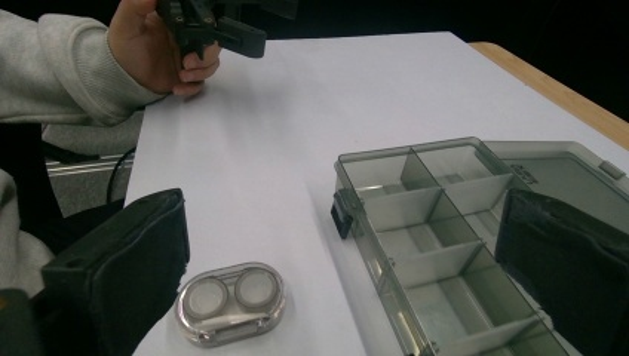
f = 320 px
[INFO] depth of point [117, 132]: 1389 mm
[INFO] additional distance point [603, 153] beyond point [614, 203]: 60 mm
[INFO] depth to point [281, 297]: 195 mm
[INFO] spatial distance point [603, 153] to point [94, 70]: 538 mm
